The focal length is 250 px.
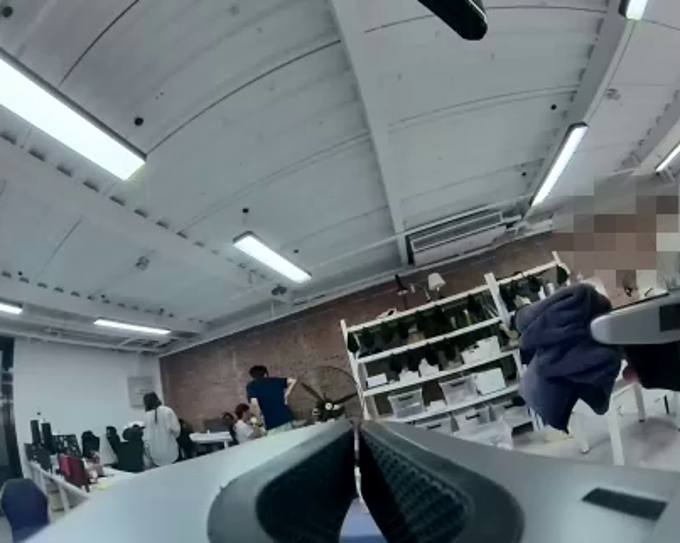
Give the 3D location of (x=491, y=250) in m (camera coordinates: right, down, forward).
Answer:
(2.349, -0.370, 3.585)

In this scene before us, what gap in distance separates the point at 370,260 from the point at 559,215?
3.18 meters

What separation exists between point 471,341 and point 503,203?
186.2 centimetres

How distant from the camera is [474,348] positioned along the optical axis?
2.72m

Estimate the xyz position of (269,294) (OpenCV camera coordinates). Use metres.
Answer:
(-1.127, 0.352, 3.972)

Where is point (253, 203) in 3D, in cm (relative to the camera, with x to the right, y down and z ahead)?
(-77.7, -62.5, 225.2)

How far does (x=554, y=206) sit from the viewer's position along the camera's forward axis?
10.793 feet

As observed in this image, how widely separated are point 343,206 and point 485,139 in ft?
5.01

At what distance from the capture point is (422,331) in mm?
2988

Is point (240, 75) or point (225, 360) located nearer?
point (240, 75)

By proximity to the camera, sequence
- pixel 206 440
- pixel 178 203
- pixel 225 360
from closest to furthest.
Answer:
1. pixel 178 203
2. pixel 206 440
3. pixel 225 360

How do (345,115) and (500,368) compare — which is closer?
(345,115)

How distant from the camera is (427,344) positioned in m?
2.92

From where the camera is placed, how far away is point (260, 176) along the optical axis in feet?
6.54

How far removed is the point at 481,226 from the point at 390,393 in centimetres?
255.3

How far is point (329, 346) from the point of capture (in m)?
3.90

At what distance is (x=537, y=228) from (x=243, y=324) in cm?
515.9

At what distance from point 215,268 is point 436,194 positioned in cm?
263.8

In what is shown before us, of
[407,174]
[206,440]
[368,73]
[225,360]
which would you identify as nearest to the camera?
[368,73]

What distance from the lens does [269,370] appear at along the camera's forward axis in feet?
13.34

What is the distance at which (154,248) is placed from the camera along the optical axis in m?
2.05

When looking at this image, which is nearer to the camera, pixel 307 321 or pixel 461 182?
pixel 461 182

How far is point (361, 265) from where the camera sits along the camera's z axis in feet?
13.24
